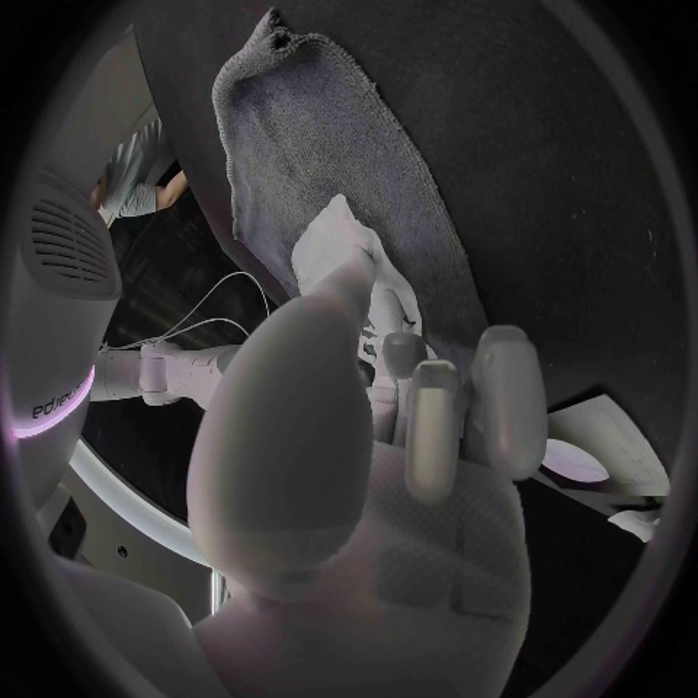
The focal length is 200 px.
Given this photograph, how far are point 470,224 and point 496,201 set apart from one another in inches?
0.61

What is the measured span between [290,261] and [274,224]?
50 millimetres

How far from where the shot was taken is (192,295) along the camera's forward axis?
0.881m

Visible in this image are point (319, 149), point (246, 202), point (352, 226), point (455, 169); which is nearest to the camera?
point (455, 169)

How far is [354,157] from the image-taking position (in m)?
0.076

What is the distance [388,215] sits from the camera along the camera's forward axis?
0.303 ft

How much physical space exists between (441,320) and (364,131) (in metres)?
0.102

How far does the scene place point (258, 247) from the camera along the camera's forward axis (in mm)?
254

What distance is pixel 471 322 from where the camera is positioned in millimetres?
107

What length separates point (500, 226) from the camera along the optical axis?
0.195ft

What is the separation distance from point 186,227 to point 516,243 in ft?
4.322

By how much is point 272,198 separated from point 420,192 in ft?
0.410

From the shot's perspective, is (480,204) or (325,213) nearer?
(480,204)

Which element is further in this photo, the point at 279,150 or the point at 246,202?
the point at 246,202

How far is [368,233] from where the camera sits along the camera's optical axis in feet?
0.355

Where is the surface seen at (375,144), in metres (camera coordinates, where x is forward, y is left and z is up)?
(0.066, -0.011, 0.070)

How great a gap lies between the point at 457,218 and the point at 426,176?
2.0cm

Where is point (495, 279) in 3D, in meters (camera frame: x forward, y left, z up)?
(0.078, -0.070, 0.028)

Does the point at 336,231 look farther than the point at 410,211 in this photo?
Yes

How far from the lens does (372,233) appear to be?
107mm

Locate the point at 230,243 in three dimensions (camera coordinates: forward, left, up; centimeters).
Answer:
(35.8, 26.0, 18.7)

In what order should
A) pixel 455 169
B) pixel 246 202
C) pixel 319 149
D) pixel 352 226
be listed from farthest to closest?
1. pixel 246 202
2. pixel 352 226
3. pixel 319 149
4. pixel 455 169

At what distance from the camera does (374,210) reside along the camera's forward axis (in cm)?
9.5
